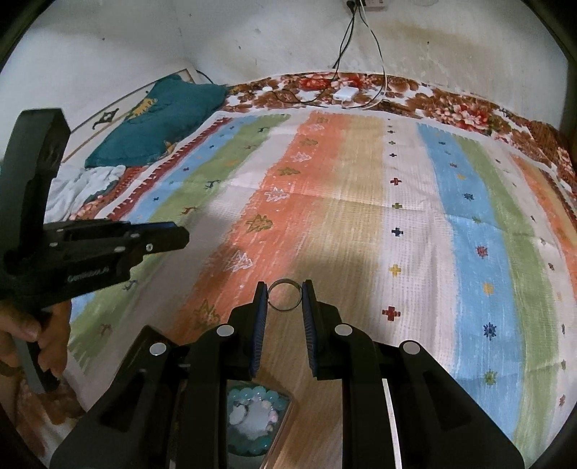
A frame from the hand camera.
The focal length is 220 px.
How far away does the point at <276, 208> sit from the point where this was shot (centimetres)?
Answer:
33.6 cm.
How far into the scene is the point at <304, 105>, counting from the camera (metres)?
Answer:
0.676 m.
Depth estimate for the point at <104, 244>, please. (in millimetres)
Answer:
98 mm.
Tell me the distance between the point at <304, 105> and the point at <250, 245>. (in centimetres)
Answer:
61.6 cm.
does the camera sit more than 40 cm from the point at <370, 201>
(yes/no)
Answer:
No.
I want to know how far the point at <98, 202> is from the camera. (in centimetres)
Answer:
45.0 cm.
